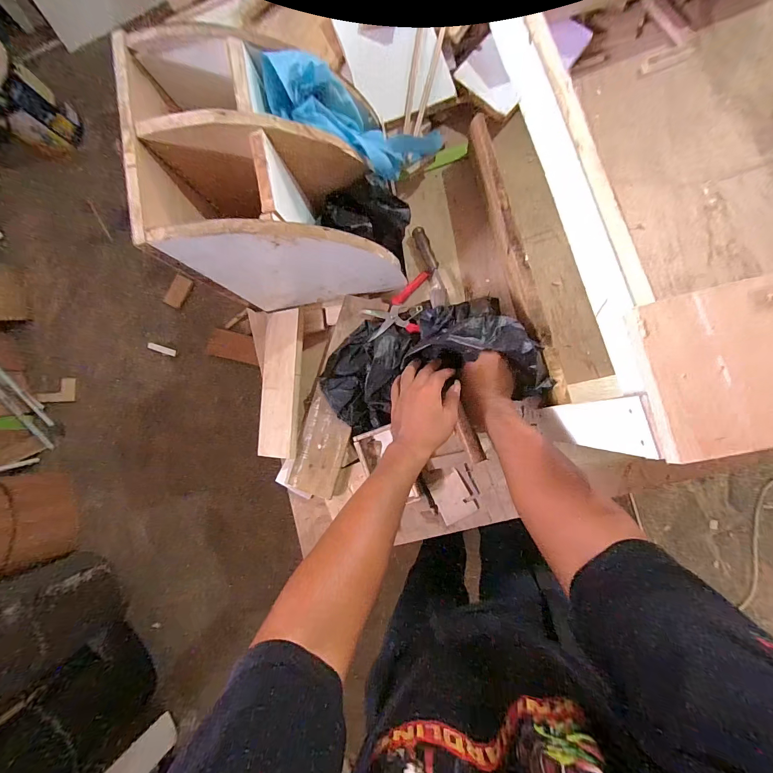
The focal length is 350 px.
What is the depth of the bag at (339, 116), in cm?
55.0
